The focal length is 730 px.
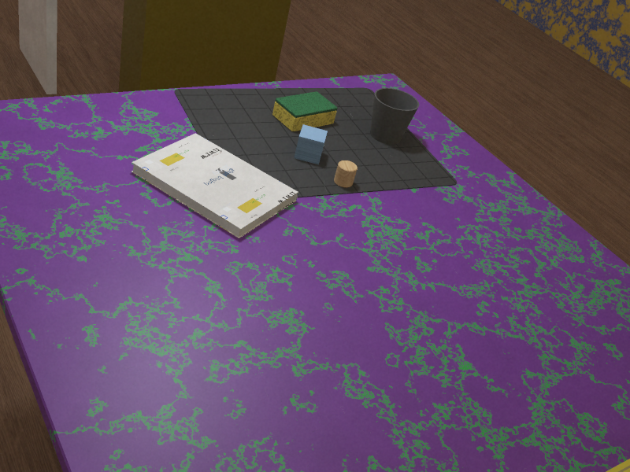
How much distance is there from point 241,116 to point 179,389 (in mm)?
641

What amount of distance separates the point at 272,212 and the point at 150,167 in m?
0.195

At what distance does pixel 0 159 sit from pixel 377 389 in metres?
0.640

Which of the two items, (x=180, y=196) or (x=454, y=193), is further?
(x=454, y=193)

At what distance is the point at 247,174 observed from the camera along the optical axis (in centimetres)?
114.5

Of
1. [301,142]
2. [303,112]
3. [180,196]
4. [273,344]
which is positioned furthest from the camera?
[303,112]

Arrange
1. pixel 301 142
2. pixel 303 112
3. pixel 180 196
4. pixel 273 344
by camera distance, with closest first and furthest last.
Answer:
pixel 273 344, pixel 180 196, pixel 301 142, pixel 303 112

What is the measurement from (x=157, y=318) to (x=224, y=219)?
0.691 feet

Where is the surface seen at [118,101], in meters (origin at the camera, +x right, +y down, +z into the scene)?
(-0.341, -0.233, 1.269)

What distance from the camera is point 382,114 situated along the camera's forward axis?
1317 mm

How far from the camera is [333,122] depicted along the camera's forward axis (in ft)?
4.484

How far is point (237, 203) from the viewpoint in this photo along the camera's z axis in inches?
42.44

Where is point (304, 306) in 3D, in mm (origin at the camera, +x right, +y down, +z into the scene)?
(-14, 92, 959)

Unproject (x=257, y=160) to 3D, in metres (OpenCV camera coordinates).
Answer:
(-0.095, -0.125, 1.212)

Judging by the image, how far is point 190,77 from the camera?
248.6 centimetres

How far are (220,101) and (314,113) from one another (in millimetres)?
177

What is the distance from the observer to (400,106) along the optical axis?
1.374 m

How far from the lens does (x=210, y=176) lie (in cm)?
111.8

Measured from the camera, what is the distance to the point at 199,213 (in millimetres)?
1066

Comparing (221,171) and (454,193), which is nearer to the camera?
(221,171)

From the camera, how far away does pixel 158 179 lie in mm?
1088

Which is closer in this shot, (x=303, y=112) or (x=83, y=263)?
(x=83, y=263)

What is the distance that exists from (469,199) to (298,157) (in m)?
0.305
